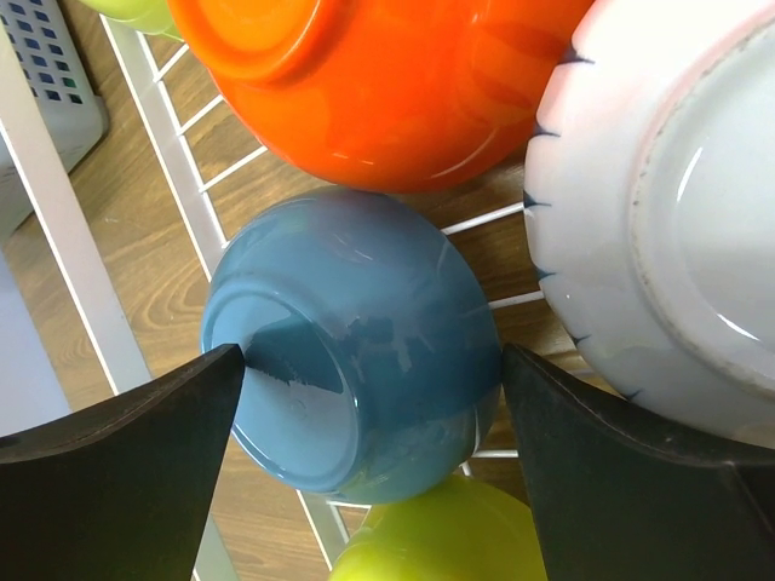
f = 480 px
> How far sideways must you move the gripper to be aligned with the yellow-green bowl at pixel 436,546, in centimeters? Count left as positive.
-2.1
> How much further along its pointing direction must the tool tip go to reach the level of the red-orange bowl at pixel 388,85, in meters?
0.016
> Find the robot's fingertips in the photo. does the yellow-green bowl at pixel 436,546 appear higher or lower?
lower
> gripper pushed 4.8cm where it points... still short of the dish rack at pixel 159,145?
yes
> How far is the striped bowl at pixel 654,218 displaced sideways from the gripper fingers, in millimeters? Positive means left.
-46
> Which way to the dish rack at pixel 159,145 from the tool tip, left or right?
left
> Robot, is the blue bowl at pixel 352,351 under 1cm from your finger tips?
no
